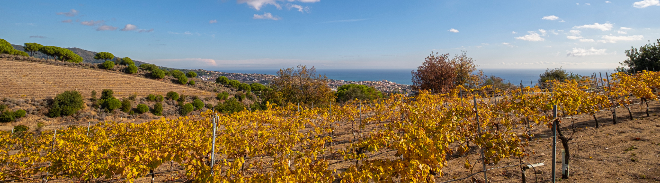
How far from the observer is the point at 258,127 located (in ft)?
22.2

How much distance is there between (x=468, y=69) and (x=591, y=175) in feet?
42.8

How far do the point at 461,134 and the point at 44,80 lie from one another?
147 feet

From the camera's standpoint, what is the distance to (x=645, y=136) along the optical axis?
566 centimetres

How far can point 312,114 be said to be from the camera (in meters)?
8.01

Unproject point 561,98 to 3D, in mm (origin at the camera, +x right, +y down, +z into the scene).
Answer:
(4219, 131, 4727)

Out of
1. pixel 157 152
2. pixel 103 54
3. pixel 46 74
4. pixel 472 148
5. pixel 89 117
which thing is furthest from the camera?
pixel 103 54

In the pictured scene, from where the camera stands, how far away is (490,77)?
2822 centimetres

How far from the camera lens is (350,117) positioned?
27.2 ft

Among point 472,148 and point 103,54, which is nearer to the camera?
point 472,148

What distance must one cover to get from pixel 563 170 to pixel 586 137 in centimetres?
309

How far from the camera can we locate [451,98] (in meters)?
8.80

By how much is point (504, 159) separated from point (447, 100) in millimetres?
3134

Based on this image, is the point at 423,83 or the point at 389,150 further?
the point at 423,83

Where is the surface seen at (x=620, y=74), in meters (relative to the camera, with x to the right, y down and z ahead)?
(9.33, -0.56, 8.36)

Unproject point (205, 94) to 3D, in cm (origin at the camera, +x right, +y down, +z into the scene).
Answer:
(-1783, 42, 3649)

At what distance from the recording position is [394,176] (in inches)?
126

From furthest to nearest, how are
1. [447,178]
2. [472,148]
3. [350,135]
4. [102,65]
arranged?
[102,65], [350,135], [472,148], [447,178]

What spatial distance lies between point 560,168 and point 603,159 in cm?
93

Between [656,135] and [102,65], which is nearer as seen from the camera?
[656,135]

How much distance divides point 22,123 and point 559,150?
114ft

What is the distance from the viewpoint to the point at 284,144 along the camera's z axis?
14.0ft

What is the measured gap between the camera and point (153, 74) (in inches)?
1549
